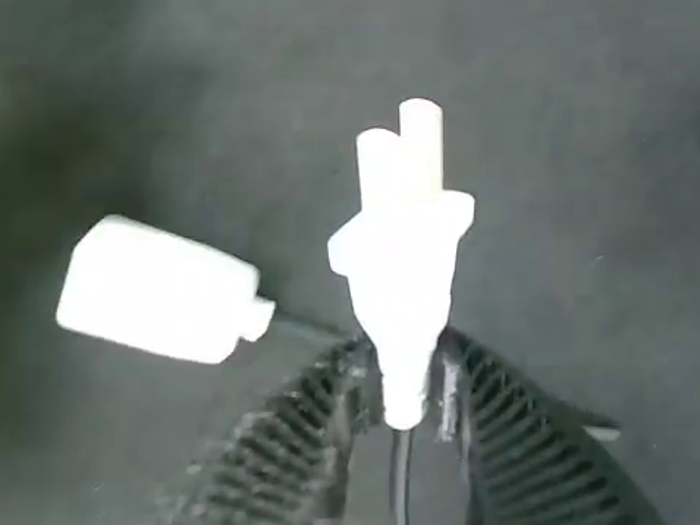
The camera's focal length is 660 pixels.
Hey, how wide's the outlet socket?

3.6 centimeters

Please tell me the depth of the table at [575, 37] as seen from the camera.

18.7 centimeters

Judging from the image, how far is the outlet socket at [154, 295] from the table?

14.1 centimeters

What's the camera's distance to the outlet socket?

19.3 centimeters

